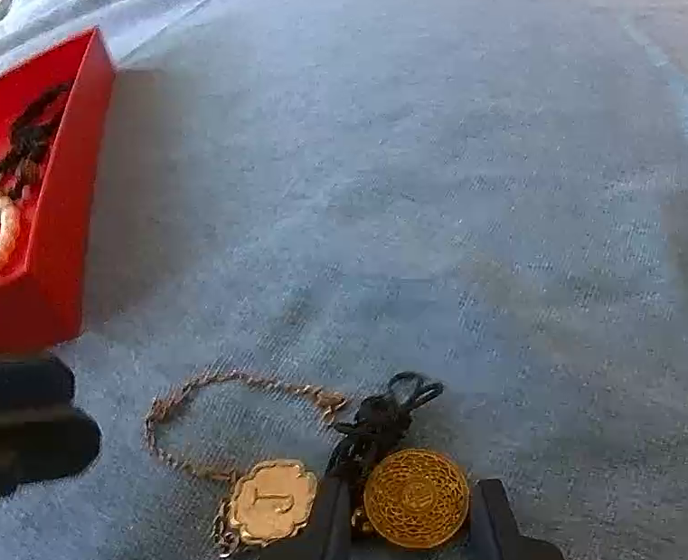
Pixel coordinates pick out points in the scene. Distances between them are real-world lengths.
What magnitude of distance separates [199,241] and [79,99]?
0.414 ft

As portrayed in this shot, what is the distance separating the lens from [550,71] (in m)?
0.234

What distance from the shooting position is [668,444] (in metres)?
0.117

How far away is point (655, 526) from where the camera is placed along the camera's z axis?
10.4 cm

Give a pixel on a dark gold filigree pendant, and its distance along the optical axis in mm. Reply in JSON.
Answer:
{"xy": [416, 498], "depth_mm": 118}

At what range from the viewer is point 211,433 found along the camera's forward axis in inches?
5.81

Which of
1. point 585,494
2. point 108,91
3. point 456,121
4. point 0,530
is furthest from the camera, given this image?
point 108,91

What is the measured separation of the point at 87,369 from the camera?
0.174 meters

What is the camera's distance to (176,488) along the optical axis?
13.8cm

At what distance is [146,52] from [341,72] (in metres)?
0.170

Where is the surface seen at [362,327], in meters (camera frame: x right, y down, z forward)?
(0.005, 0.014, 0.161)

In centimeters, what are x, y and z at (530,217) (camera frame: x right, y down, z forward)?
(6.1, -2.2, 17.6)

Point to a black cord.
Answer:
(389, 415)

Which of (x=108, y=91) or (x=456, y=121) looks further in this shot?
(x=108, y=91)

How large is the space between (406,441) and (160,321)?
3.74 inches

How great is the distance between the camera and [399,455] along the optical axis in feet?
0.412

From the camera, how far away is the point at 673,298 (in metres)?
0.144

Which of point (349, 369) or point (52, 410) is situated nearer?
point (52, 410)

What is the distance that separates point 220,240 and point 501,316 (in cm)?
10.5
